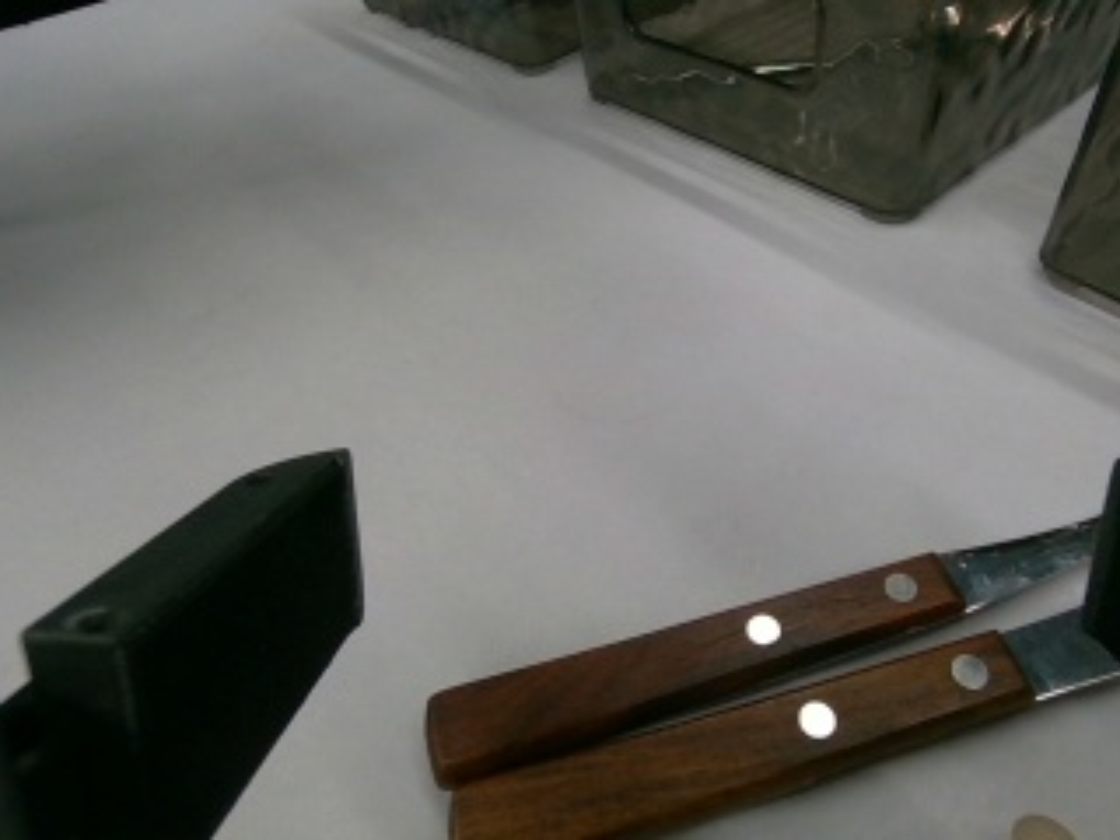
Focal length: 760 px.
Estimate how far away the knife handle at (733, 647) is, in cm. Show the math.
Actual size ≈ 9.5 cm
Endpoints: (428, 745), (945, 580)
Apparent size = √((945 − 428)² + (745 − 580)²) = 543 px
Depth = focal length × actual size / apparent size = 760 × 9.5 / 543 = 13.3 cm
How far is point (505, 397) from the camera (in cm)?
19.4
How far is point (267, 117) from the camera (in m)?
0.322
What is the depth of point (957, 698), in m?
0.124
